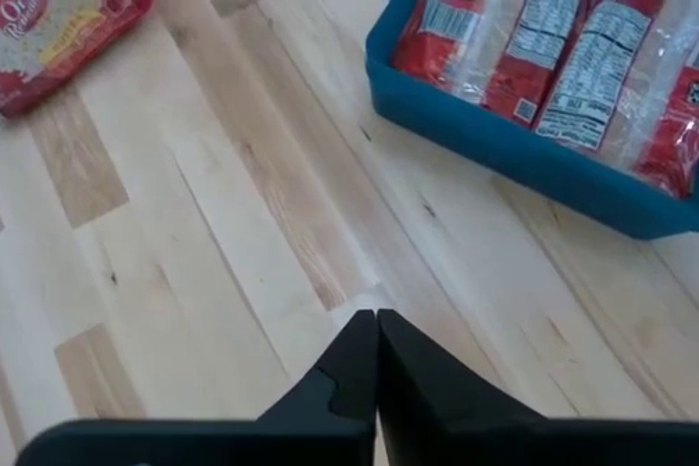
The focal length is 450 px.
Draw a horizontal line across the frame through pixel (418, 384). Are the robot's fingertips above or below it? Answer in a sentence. In the frame, the robot's fingertips are above pixel (418, 384).
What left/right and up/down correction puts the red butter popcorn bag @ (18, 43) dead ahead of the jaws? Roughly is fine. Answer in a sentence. Pointing the fingers straight at the red butter popcorn bag @ (18, 43) calls for a shift of 27 cm left and 9 cm up.
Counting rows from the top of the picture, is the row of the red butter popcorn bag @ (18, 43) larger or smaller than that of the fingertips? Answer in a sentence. The row number is smaller for the red butter popcorn bag @ (18, 43).
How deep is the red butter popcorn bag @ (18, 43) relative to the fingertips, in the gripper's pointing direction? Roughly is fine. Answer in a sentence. For the fingertips to be even with the red butter popcorn bag @ (18, 43), the arm must advance 31 cm.
